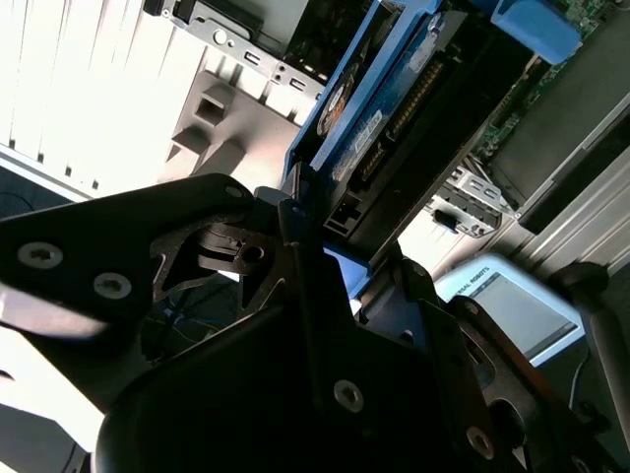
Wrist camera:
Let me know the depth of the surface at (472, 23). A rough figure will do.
0.10 m

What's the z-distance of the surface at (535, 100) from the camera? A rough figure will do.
0.42 m

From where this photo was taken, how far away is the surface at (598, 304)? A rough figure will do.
0.51 m

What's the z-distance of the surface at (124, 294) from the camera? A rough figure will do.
0.07 m

